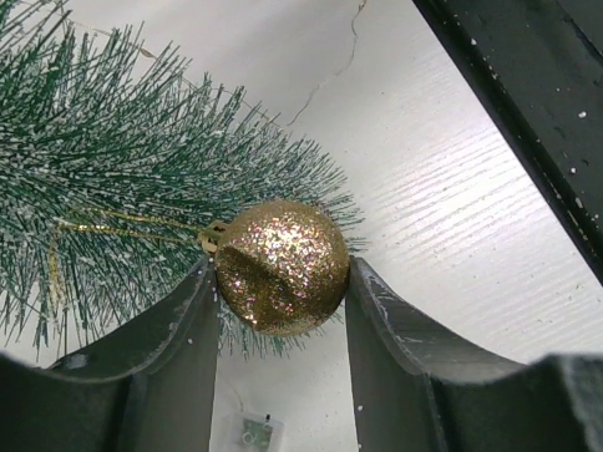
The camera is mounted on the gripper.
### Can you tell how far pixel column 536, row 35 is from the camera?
About 32.9 centimeters.

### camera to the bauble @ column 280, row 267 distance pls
About 12.5 centimeters.

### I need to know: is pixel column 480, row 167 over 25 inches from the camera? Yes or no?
No.

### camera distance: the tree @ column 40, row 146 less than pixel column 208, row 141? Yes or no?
Yes.

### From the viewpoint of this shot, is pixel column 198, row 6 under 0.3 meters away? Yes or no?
No.

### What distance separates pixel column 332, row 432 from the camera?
About 31.1 centimeters.

